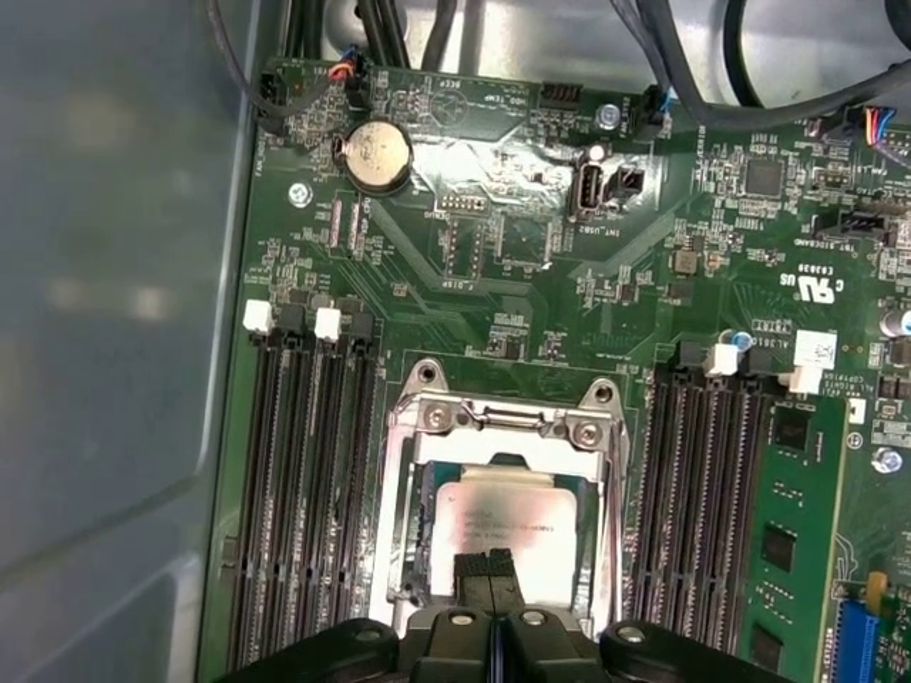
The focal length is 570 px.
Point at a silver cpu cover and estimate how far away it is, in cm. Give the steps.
Location: (486, 473)
Edge pixels: (382, 493), (621, 503)
Span in pixels = √((621 - 382)² + (503 - 493)²) = 239 px
Real span ≈ 7.4 cm
Distance = focal length · real span / span in pixels = 570 · 7.4 / 239 = 17.6 cm
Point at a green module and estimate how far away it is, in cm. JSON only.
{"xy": [564, 323], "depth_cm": 17.8}
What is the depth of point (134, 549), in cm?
13.9
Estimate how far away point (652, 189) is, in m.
0.179
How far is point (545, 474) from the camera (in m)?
0.172
